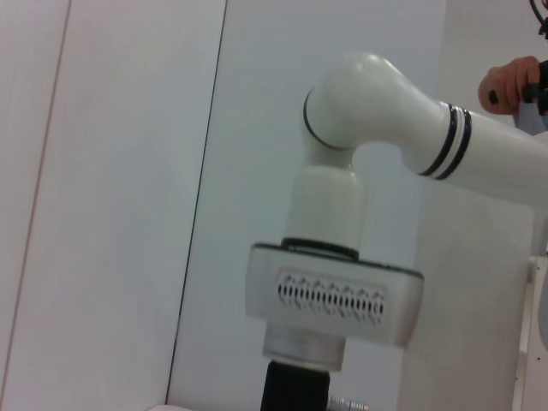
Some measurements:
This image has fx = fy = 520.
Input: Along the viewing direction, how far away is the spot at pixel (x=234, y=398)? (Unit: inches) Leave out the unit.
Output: 35.1
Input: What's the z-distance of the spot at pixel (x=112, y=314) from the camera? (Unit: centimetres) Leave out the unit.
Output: 71.9
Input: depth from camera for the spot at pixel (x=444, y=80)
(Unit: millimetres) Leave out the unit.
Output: 1929
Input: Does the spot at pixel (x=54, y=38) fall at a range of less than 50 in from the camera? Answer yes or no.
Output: yes
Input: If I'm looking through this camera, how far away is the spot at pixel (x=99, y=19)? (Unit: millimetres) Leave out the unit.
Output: 619
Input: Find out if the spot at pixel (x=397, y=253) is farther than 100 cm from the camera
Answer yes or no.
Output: no
